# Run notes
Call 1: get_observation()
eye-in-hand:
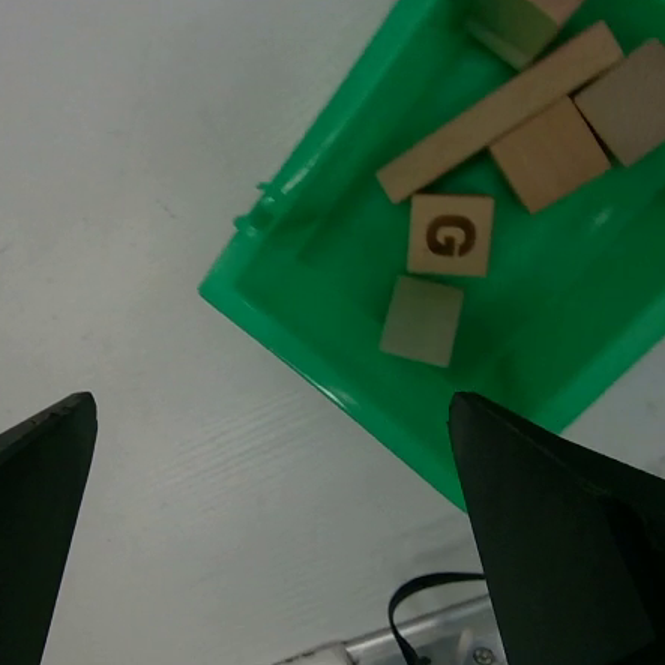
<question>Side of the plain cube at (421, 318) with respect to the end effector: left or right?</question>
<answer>Right.</answer>
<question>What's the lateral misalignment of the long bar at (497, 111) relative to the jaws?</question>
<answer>Right 7.8cm.</answer>
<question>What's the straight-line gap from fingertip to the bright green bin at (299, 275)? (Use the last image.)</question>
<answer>11.7cm.</answer>
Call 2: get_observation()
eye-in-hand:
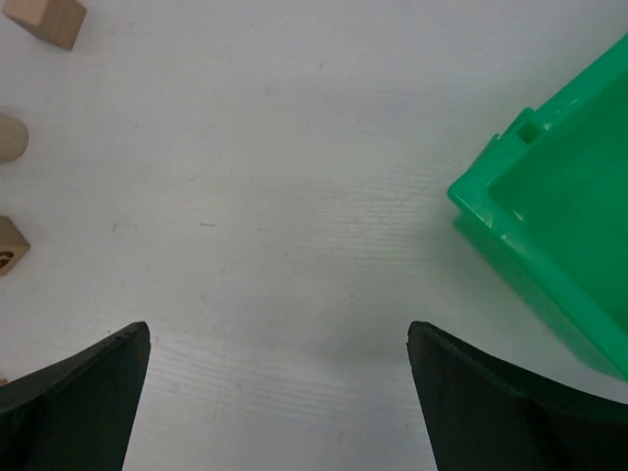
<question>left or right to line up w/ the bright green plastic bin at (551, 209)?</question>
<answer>Right.</answer>
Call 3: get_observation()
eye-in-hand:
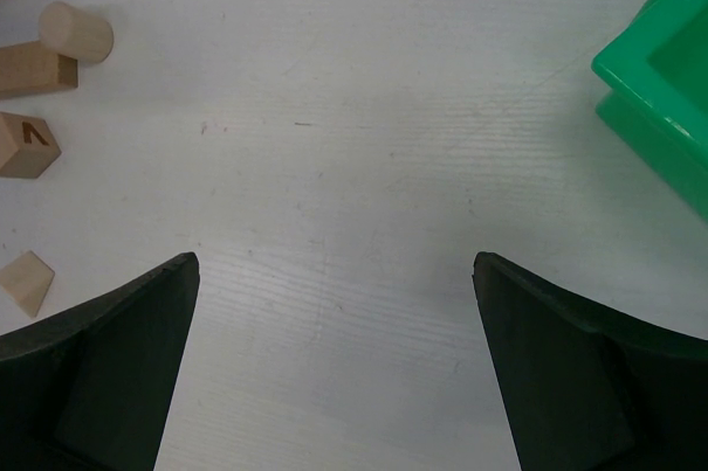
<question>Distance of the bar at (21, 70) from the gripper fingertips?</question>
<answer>27.9cm.</answer>
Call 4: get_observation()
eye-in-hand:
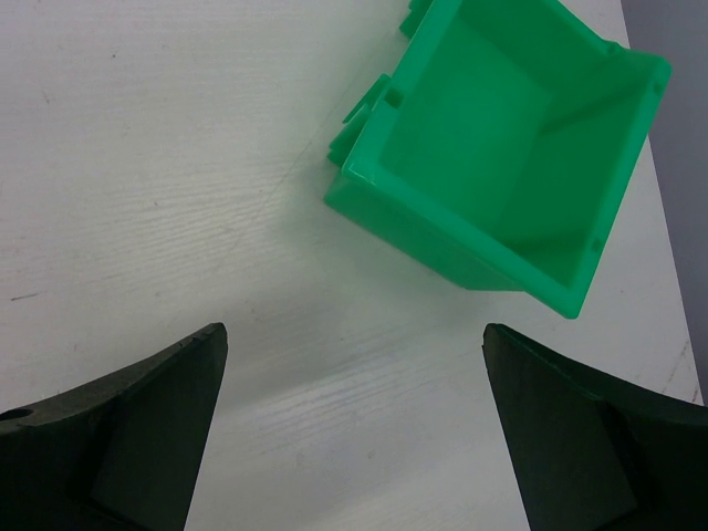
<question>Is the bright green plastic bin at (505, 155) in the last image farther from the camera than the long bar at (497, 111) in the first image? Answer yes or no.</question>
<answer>Yes.</answer>
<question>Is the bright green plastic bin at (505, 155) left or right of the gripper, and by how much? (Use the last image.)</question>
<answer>Right 8.7cm.</answer>
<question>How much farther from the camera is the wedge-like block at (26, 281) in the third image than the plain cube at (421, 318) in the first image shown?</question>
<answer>6.2cm.</answer>
